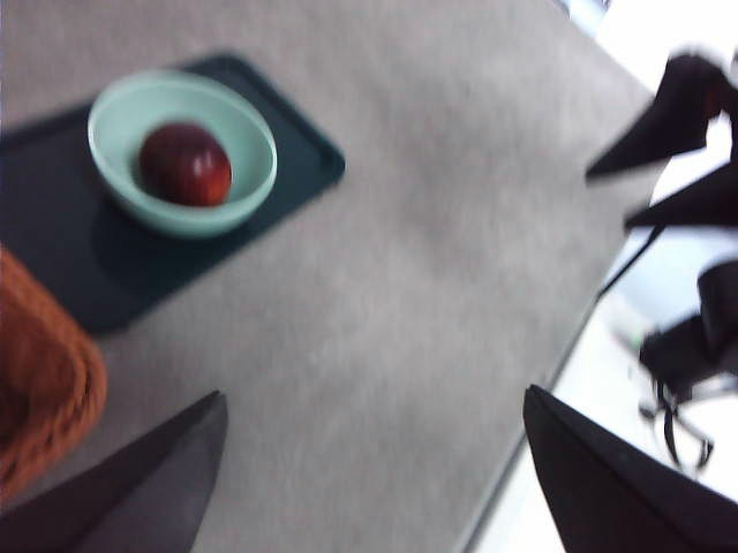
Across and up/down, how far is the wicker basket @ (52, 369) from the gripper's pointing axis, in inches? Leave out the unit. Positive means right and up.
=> (-6.6, -2.7)
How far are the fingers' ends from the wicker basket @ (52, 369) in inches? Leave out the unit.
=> 8.8
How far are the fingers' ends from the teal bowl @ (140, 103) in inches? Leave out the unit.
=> 13.7
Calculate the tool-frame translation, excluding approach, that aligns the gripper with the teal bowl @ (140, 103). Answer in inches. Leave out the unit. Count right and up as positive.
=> (-6.8, 2.2)
